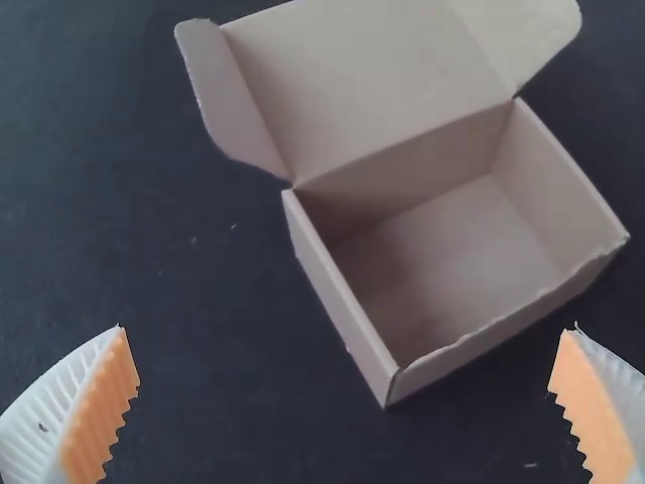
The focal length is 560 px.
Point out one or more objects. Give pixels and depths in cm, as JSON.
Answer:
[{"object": "empty box", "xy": [443, 262], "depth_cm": 39.1}]

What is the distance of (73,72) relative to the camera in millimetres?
503

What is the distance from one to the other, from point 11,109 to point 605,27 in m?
0.680

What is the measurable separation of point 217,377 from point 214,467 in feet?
0.205

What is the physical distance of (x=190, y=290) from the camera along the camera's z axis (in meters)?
0.385

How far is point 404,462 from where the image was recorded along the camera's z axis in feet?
1.080

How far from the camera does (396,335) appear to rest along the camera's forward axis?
0.367m

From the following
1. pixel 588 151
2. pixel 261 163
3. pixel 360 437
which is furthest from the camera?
pixel 588 151

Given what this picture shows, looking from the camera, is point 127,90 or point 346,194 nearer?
point 346,194

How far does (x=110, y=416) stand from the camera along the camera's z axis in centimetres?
10.8

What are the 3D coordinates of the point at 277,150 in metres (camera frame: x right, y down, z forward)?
(-0.041, -0.059, 0.318)

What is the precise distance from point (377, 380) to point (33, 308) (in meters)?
0.279

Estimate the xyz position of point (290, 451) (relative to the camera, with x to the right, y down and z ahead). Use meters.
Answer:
(-0.036, 0.127, 0.333)

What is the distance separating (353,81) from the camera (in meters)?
0.332

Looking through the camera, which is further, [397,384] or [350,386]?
[350,386]

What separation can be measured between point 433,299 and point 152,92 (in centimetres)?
32.1

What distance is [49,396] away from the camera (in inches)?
3.75

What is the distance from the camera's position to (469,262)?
0.391 m
